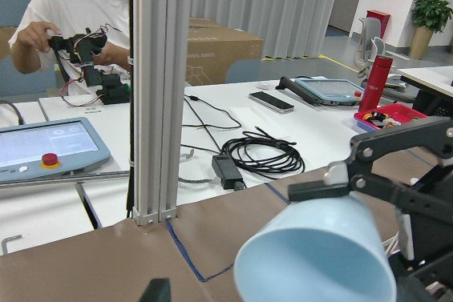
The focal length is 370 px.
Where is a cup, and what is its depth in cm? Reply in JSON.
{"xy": [314, 275], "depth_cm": 23.1}
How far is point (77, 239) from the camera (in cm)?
55.5
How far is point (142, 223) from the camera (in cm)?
59.1
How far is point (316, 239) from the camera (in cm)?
23.1
